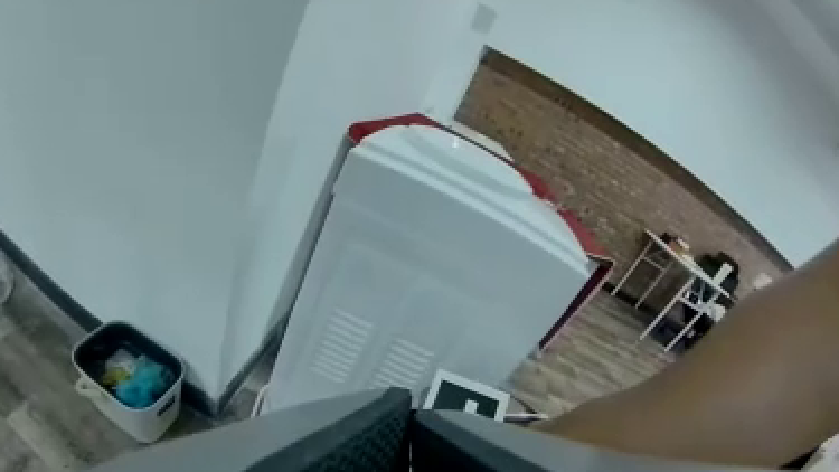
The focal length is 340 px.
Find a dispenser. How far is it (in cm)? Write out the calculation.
Location: (439, 267)
Edge pixels: (311, 253), (562, 325)
Apparent size = sqrt((562 - 311)**2 + (325 - 253)**2) = 261 px
Real size ~ 29.0 cm
Distance = focal length * real size / apparent size = 340 * 29.0 / 261 = 37.8 cm
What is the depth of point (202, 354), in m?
0.68
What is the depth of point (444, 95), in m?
2.37
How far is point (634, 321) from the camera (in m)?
2.73
